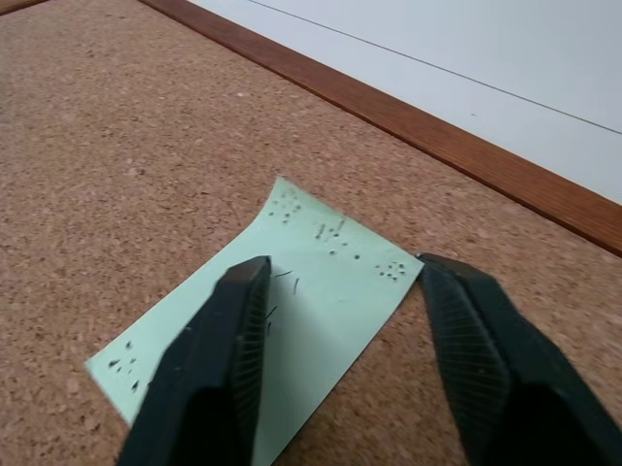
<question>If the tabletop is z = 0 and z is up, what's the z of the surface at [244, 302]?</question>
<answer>0.018m</answer>
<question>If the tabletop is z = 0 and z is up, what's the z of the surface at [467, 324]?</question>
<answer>0.016m</answer>
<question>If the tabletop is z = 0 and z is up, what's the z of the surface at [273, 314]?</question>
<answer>0.000m</answer>
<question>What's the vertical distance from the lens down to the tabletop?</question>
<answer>0.092m</answer>
